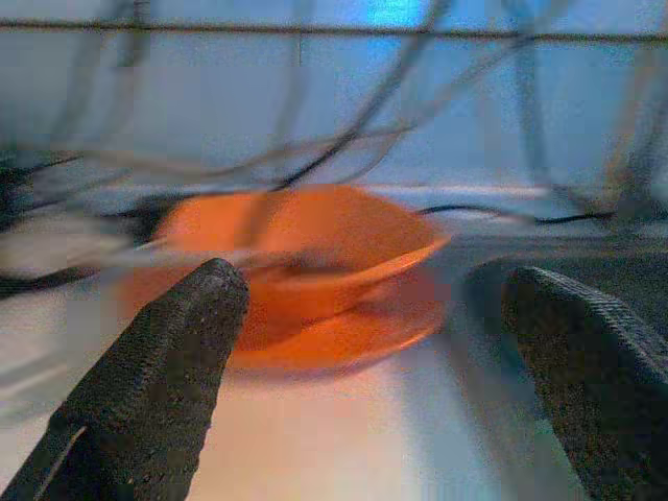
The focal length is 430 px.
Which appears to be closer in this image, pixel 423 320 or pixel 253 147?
pixel 423 320

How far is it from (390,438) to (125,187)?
15.97 inches

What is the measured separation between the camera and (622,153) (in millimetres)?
465

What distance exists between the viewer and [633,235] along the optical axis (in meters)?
0.470

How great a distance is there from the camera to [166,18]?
39.6cm

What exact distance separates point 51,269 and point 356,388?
0.289 metres

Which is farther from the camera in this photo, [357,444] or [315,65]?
[315,65]

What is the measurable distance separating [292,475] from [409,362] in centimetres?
10.3

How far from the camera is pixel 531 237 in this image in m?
0.458

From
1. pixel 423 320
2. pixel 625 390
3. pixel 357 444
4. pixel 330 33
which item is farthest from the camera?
pixel 330 33

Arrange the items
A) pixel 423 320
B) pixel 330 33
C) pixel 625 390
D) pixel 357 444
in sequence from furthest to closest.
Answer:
pixel 330 33 → pixel 423 320 → pixel 357 444 → pixel 625 390

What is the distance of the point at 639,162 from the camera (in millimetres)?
441

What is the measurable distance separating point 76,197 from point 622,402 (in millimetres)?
525

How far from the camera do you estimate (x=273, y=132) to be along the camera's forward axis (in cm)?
44.3

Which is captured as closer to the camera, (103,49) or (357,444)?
(357,444)

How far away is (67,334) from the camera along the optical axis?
279 mm

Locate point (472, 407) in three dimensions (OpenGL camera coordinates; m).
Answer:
(0.073, -0.086, -0.228)

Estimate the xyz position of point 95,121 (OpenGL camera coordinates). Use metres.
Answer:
(-0.255, 0.135, -0.440)

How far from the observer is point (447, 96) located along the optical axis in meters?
0.431

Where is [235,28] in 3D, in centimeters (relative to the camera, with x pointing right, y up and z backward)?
(-9.9, 21.3, -40.4)

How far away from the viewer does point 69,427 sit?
0.055m

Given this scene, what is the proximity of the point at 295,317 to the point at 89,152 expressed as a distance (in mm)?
332

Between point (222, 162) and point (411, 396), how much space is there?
0.329 metres
